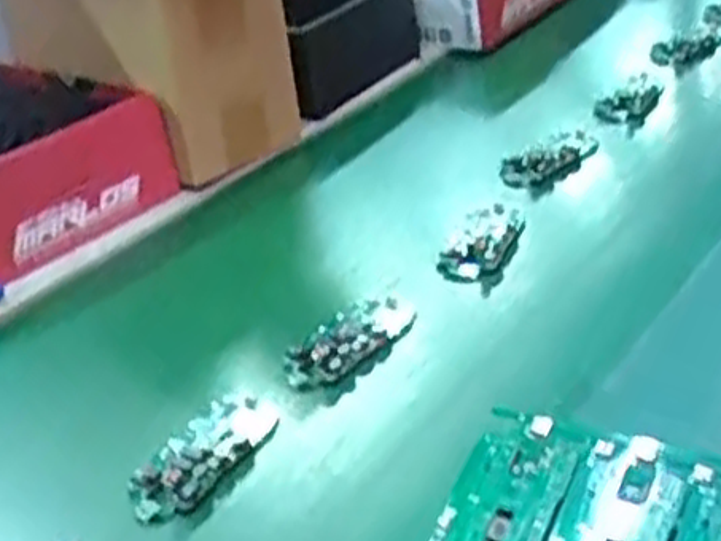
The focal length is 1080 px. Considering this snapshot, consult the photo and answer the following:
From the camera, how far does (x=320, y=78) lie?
1.01m

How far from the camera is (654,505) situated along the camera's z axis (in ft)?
1.44

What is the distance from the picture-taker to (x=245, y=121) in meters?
0.88

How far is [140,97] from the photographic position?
0.82 meters

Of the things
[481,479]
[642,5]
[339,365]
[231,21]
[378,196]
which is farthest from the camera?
[642,5]

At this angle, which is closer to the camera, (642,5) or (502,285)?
(502,285)

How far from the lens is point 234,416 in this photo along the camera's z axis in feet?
2.02

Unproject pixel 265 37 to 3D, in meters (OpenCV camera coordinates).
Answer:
(-0.076, -0.185, 0.864)

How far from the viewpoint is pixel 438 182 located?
3.091 ft

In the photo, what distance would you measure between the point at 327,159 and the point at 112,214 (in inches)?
8.25

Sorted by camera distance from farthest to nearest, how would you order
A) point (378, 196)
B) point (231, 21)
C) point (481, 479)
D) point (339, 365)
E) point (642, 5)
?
point (642, 5) → point (378, 196) → point (231, 21) → point (339, 365) → point (481, 479)

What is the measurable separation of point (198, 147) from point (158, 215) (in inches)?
2.43

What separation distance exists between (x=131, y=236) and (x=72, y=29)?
168mm

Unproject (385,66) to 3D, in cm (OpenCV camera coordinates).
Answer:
(2.5, -19.8, 104.3)

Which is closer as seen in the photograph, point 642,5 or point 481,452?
point 481,452

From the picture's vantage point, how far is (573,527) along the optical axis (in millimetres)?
439

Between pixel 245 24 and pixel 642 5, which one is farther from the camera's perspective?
pixel 642 5

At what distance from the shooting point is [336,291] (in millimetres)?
837

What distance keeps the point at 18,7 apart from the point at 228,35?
17.3 centimetres

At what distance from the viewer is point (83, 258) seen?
822 millimetres

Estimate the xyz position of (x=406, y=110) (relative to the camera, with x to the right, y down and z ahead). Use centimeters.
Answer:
(4.3, -14.9, 100.3)

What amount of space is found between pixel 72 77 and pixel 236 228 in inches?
7.01

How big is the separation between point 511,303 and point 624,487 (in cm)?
30.0
